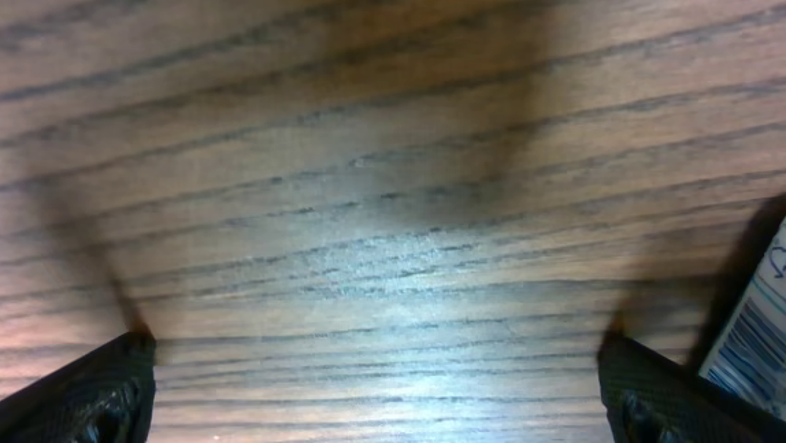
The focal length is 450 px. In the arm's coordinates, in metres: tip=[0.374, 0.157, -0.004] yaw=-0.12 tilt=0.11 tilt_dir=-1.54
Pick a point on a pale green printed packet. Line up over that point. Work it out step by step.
Pale green printed packet: pixel (767, 365)
Spot straight below the gripper: (386, 349)
Error right in the image ~ 0.067 m
Error up in the image ~ 0.014 m (measured in the arm's xy plane; from this camera angle, the point appears below the landing spot)
Image right, in the arm's axes = (cos(yaw), sin(yaw)) = (cos(-0.12), sin(-0.12)) = (0.993, -0.120)
Image up, in the arm's axes = (-sin(yaw), cos(yaw)) = (0.120, 0.993)
Move = error right * image right + error up * image up = 0.067 * (0.993, -0.120) + 0.014 * (0.120, 0.993) = (0.068, 0.006) m
Target = tip + move = (0.374, 0.157) + (0.068, 0.006) = (0.442, 0.163) m
Distance to move = sqrt(0.068**2 + 0.006**2) = 0.068 m
Lined up before moving (within 0.02 m)? 0.068 >= 0.02, so no
